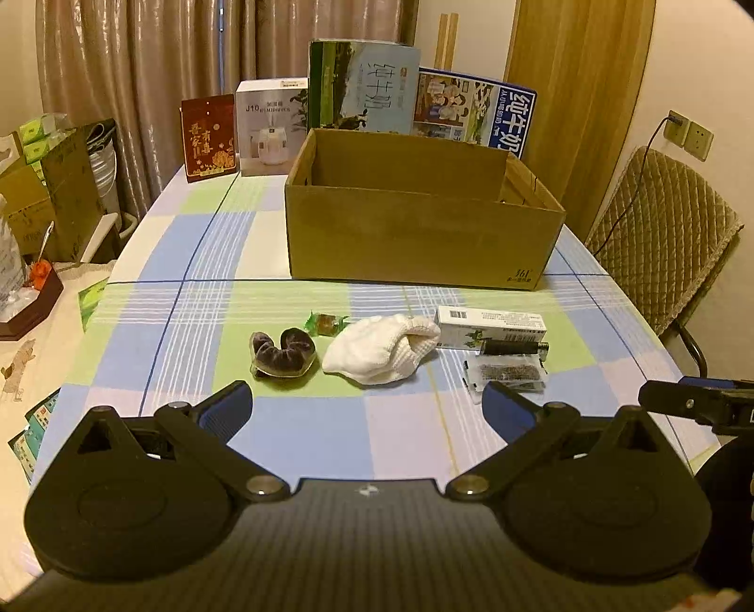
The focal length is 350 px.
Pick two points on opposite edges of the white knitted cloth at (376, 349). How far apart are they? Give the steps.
Actual span: about 11.0 cm
Edge pixels: (325, 355), (436, 344)
Span in pixels = sqrt((436 - 325)^2 + (355 - 344)^2) = 112 px
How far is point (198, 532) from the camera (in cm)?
4.3
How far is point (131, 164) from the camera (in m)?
1.287
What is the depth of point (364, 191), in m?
0.355
